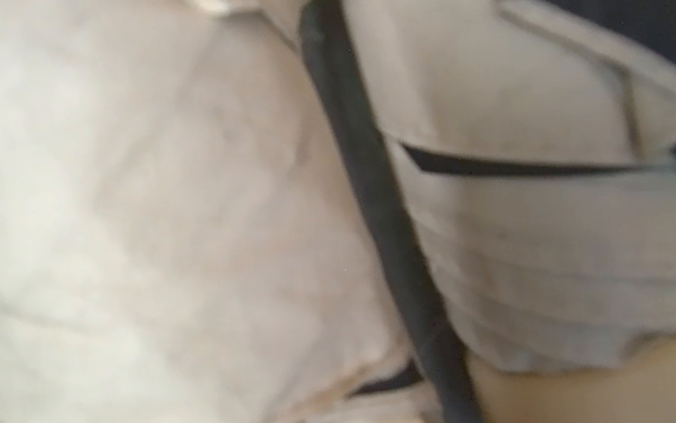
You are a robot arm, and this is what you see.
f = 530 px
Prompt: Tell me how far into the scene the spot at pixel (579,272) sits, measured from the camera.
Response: 0.071 metres from the camera.

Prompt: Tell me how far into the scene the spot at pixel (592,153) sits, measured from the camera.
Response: 0.065 metres from the camera.

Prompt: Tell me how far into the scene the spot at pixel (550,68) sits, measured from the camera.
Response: 0.063 metres from the camera.

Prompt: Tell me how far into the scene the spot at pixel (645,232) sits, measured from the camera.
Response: 0.069 metres from the camera.

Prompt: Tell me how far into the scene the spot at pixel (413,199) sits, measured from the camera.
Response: 0.083 metres from the camera.

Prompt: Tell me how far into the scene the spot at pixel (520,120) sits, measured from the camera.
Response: 0.065 metres from the camera.

